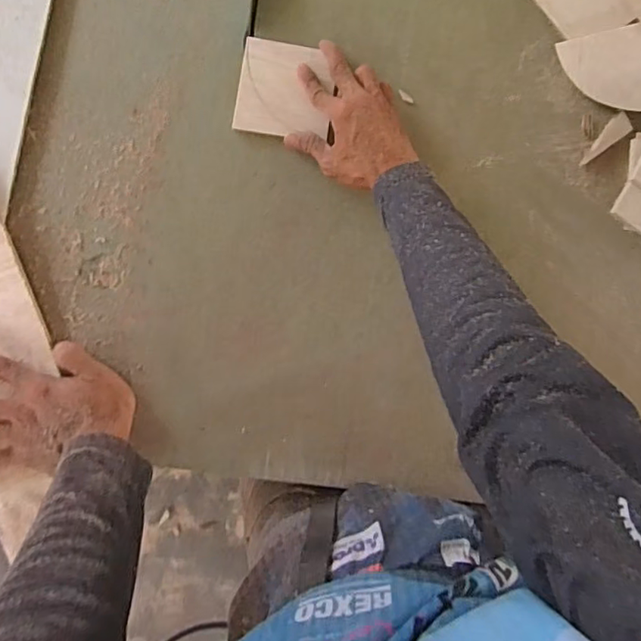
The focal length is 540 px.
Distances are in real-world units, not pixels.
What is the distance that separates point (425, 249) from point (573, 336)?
25.7 cm

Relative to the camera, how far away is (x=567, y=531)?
288mm

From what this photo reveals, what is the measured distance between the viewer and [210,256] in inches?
22.83

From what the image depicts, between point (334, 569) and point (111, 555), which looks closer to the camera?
point (111, 555)

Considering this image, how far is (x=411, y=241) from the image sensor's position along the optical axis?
45.4 cm

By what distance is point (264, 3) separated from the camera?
1.735 feet

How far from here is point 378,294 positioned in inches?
23.13

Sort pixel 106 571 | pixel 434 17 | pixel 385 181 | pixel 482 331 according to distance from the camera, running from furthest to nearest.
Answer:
pixel 434 17 → pixel 385 181 → pixel 106 571 → pixel 482 331

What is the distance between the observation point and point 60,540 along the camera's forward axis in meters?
0.440

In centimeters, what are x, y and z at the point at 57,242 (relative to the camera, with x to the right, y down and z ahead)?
(-26.2, -8.8, 57.0)

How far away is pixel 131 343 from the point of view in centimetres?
58.9

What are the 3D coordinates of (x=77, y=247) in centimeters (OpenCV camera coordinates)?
(-24.4, -8.4, 57.3)

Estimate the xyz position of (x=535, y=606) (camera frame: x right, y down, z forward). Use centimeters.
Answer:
(11.6, 14.3, 31.2)

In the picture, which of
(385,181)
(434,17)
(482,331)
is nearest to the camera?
(482,331)

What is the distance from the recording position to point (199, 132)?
55.4cm

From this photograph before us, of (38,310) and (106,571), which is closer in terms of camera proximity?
(106,571)

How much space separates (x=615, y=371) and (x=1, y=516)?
63.9cm

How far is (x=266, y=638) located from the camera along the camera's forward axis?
423 millimetres

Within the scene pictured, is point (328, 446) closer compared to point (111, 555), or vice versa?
point (111, 555)

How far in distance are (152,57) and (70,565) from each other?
45.2 centimetres

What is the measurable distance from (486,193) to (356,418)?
0.280m

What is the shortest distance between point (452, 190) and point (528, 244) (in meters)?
0.106

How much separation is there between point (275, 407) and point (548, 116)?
1.439ft
